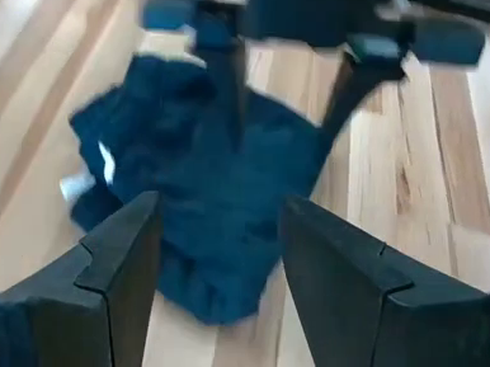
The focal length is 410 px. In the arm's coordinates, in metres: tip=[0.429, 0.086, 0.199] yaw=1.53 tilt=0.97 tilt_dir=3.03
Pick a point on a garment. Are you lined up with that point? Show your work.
Garment: pixel (151, 123)
Where the gripper would land if it went straight down: (174, 347)
Offset right in the picture ≈ -0.024 m
Offset up in the picture ≈ 0.163 m
Picture right, in the arm's axes = (cos(yaw), sin(yaw)) = (cos(1.53), sin(1.53)) = (0.041, 0.999)
Picture up, in the arm's axes = (-sin(yaw), cos(yaw)) = (-0.999, 0.041)
Move = offset right × picture right + offset up × picture up = -0.024 × (0.041, 0.999) + 0.163 × (-0.999, 0.041) = (-0.164, -0.017) m
New position = tip + move = (0.429, 0.086) + (-0.164, -0.017) = (0.265, 0.069) m
Distance to move = √((-0.164)² + (-0.017)²) = 0.165 m
Lined up (within 0.02 m)? 0.165 ≥ 0.02, so no
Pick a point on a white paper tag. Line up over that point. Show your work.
White paper tag: pixel (80, 182)
Where the gripper would land if it went straight down: (174, 347)
Offset right in the picture ≈ -0.078 m
Offset up in the picture ≈ 0.116 m
Picture right, in the arm's axes = (cos(yaw), sin(yaw)) = (cos(1.53), sin(1.53)) = (0.041, 0.999)
Picture up, in the arm's axes = (-sin(yaw), cos(yaw)) = (-0.999, 0.041)
Move = offset right × picture right + offset up × picture up = -0.078 × (0.041, 0.999) + 0.116 × (-0.999, 0.041) = (-0.119, -0.073) m
New position = tip + move = (0.429, 0.086) + (-0.119, -0.073) = (0.310, 0.013) m
Distance to move = √((-0.119)² + (-0.073)²) = 0.140 m
Lined up before the move (within 0.02 m)? 0.140 ≥ 0.02, so no
